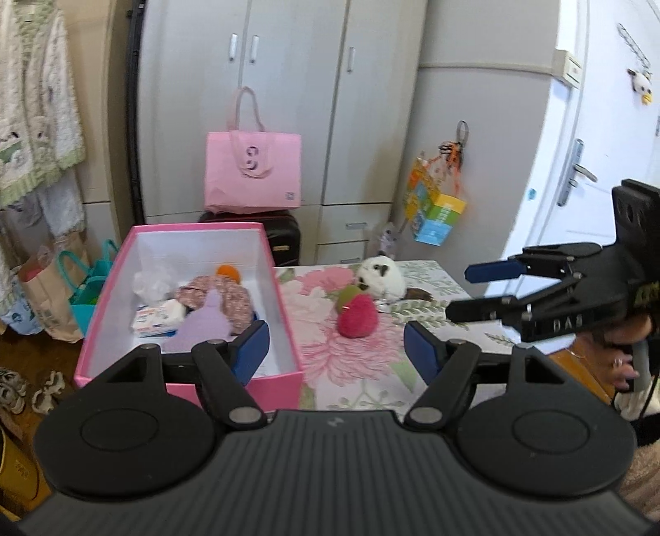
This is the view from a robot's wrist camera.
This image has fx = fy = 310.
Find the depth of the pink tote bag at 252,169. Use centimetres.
Close to 94.1 centimetres.

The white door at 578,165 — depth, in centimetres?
It's roughly 67.7 centimetres from the lens.

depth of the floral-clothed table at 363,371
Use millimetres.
The depth is 381 millimetres.

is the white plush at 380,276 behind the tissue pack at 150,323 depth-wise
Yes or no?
Yes

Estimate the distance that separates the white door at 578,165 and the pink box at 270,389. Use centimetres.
Best guess: 98.0 centimetres.

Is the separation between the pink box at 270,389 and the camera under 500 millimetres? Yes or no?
Yes

